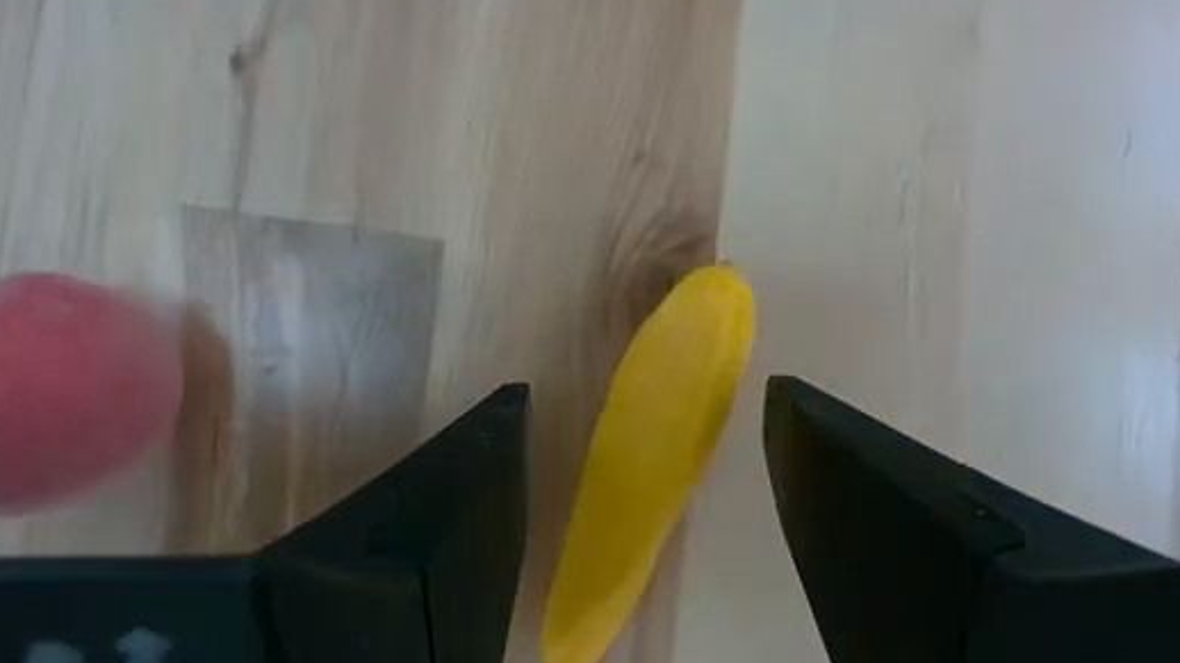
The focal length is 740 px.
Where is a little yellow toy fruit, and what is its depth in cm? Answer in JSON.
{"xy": [677, 374], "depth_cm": 10.6}
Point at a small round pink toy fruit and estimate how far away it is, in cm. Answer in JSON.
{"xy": [19, 393], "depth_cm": 8.5}
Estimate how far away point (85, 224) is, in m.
0.110
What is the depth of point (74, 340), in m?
0.091
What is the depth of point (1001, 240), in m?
0.128
